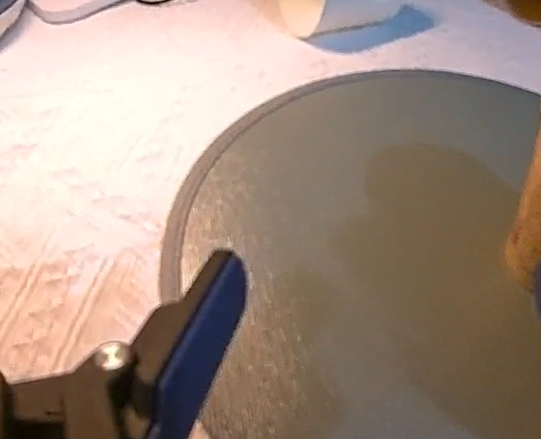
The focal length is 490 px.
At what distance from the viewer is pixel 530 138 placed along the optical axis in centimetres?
28.2

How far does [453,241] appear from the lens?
22.7cm

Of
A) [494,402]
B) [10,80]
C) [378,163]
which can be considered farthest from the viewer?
[10,80]

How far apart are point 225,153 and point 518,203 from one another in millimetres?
162

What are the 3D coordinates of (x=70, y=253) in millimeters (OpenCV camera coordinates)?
(-94, 18, 216)

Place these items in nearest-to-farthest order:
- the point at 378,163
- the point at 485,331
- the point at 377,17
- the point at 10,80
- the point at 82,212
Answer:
the point at 485,331, the point at 82,212, the point at 378,163, the point at 10,80, the point at 377,17

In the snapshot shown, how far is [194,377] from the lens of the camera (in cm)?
9.6

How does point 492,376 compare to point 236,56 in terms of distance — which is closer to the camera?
point 492,376

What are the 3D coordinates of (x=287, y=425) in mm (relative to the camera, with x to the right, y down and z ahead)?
(3, 76, 170)

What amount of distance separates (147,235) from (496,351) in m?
0.163

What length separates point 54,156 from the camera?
0.840ft

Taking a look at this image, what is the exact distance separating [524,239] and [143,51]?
10.93 inches

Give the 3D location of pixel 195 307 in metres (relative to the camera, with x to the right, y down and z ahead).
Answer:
(-0.016, 0.019, 0.103)

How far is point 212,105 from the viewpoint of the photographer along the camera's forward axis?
29.6 cm

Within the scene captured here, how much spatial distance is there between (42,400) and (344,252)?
161 millimetres

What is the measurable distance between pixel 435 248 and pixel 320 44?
0.200m

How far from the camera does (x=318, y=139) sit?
10.82 inches

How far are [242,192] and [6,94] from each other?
18.3 centimetres

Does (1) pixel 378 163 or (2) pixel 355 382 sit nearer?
(2) pixel 355 382

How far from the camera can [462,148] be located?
273mm

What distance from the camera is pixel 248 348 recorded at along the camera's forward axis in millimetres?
191

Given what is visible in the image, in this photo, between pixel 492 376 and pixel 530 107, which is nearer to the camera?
pixel 492 376

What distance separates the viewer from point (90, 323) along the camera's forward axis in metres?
0.194
